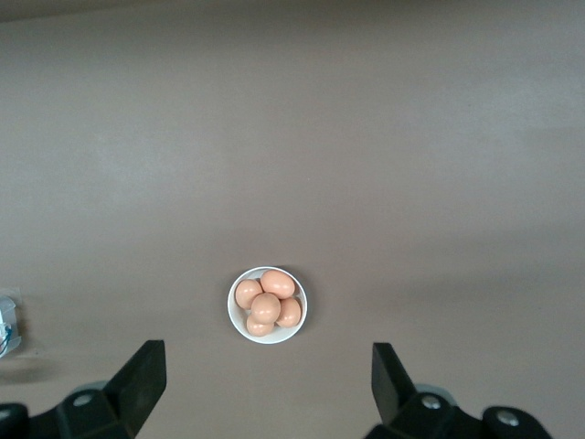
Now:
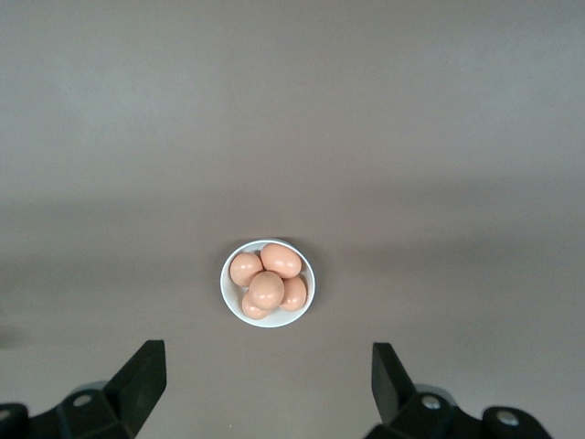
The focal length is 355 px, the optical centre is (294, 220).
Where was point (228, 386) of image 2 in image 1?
[237, 405]
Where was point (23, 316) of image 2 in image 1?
[60, 345]
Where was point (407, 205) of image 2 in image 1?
[381, 233]
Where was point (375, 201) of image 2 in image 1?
[354, 231]
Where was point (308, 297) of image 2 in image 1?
[302, 314]
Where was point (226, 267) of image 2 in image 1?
[232, 292]
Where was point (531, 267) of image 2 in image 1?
[495, 281]
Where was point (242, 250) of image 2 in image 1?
[245, 277]
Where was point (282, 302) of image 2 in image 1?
[279, 318]
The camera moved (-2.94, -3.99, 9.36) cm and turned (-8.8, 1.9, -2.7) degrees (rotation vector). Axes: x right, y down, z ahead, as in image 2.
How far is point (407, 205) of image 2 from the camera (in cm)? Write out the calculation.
Same point in image 1: (381, 233)
Lens distortion: small
Without the rotation = (381, 233) rotated by (8.8, -1.9, 2.7) degrees = (370, 182)
Parallax in x = 370 − 407 = -37 px
Pixels from centre = 370 − 294 = 76 px
Depth = (focal length × move right − pixels from centre × move ahead) / parallax = (355 × (-2.94) − 76 × 9.36) / (-37) = (-1043.7 − 711.36) / (-37) = -1755.06 / (-37) = 47.4 cm
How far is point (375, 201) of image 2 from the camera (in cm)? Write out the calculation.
Same point in image 1: (354, 231)
Lens distortion: small
Without the rotation = (354, 231) rotated by (8.8, -1.9, 2.7) degrees = (343, 179)
Parallax in x = 343 − 375 = -32 px
Pixels from centre = 343 − 294 = 49 px
Depth = (focal length × move right − pixels from centre × move ahead) / parallax = (355 × (-2.94) − 49 × 9.36) / (-32) = (-1043.7 − 458.64) / (-32) = -1502.34 / (-32) = 46.9 cm
